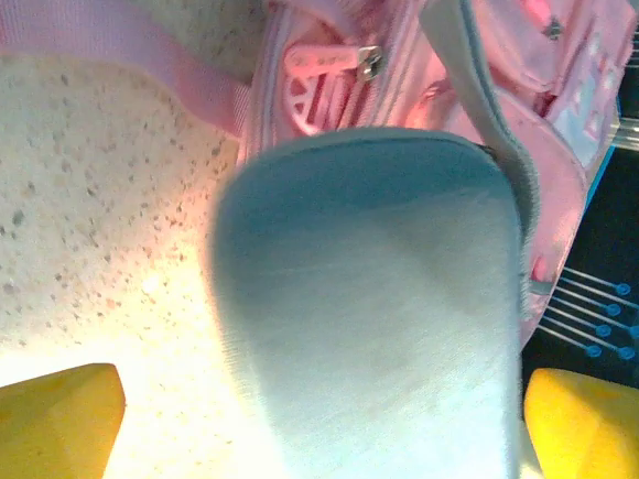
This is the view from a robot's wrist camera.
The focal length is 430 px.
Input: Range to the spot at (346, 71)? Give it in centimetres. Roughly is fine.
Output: It's roughly 18 centimetres from the lens.
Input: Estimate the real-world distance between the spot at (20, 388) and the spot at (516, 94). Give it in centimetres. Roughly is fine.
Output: I'd say 24 centimetres.
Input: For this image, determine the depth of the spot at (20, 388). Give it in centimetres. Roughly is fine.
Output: Depth: 8 centimetres.
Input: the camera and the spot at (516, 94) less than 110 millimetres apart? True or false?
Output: False
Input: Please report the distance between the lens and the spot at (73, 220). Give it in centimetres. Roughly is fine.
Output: About 17 centimetres.
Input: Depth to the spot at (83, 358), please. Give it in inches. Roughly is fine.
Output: Around 8 inches.
